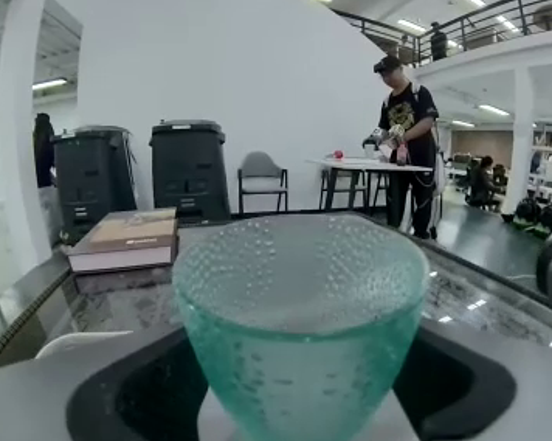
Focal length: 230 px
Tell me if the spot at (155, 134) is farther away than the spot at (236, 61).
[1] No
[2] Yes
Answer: 1
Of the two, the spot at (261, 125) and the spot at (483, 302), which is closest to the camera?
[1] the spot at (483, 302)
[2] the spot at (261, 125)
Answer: 1
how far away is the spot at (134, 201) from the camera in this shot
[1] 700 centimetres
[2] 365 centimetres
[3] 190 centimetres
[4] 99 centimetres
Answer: 3
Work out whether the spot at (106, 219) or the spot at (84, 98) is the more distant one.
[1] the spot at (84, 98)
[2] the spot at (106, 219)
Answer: 1
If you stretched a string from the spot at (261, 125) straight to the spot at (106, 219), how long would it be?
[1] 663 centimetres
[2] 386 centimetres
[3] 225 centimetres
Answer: 3
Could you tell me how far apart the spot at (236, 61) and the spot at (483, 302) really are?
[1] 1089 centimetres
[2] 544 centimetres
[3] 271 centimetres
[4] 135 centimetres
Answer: 3
